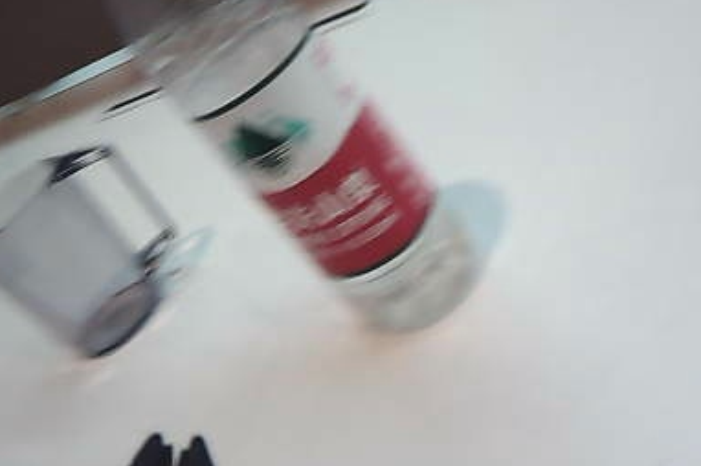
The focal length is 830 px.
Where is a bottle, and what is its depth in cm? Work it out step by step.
Pixel: (200, 8)
Opposite edges: (202, 130), (312, 33)
Span in pixels = √((312 − 202)² + (130 − 33)²) = 147 px
True span ≈ 5.4 cm
Distance = focal length × true span ÷ span in pixels = 830 × 5.4 ÷ 147 = 30.5 cm
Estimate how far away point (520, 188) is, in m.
0.377
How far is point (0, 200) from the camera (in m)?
0.518
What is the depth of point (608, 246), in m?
0.316
